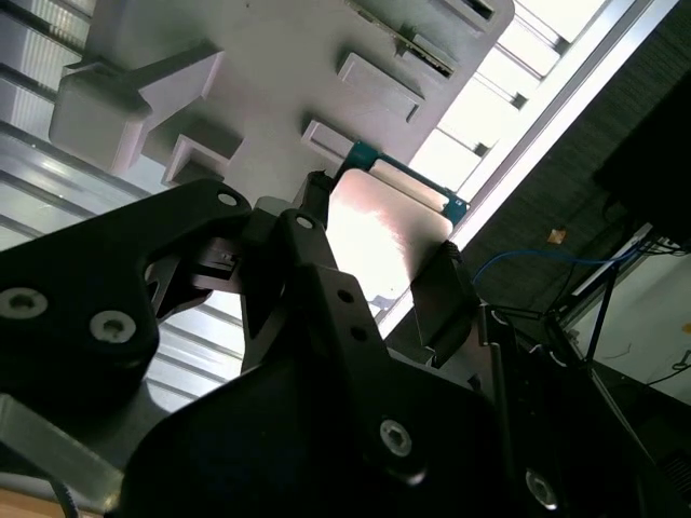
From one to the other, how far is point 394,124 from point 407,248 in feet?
0.530

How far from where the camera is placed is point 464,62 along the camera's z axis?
0.267 meters

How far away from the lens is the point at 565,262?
1.264 meters

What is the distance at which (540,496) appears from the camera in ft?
0.215

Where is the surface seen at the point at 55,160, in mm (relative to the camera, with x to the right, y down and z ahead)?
(-208, -69, 305)

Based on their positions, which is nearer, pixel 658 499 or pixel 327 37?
pixel 658 499

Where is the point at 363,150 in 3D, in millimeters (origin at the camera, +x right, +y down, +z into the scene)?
(6, -35, 143)

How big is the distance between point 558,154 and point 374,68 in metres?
0.997

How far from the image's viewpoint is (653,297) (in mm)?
1230

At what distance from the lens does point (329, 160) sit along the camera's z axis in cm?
29.9

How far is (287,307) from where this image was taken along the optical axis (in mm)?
93

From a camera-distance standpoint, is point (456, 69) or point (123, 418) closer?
point (123, 418)

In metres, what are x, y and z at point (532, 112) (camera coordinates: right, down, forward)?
(0.129, -0.098, 0.289)

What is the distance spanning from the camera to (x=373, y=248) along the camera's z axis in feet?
0.482

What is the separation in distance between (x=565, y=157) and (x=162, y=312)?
1.194m

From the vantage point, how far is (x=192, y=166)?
29.1cm

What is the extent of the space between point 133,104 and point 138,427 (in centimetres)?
13.1

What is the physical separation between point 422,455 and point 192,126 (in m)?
0.264

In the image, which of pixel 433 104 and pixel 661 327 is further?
pixel 661 327

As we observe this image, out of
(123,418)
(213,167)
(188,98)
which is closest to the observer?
(123,418)

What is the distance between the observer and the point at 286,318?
0.091m

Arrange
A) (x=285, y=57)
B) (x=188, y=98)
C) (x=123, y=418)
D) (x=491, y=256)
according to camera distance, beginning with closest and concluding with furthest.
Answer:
(x=123, y=418) < (x=188, y=98) < (x=285, y=57) < (x=491, y=256)

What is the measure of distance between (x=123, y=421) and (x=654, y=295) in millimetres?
1493
